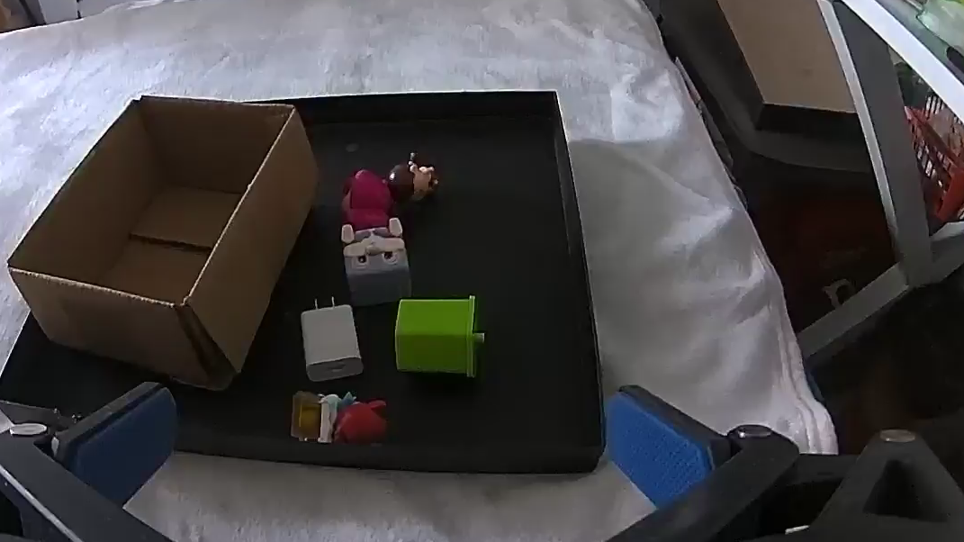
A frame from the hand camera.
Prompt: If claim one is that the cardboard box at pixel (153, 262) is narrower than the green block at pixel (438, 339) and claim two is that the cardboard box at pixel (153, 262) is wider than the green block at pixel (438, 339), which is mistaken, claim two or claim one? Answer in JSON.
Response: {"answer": "claim one"}

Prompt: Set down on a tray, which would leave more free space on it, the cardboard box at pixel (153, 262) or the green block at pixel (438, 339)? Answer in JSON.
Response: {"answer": "the green block"}

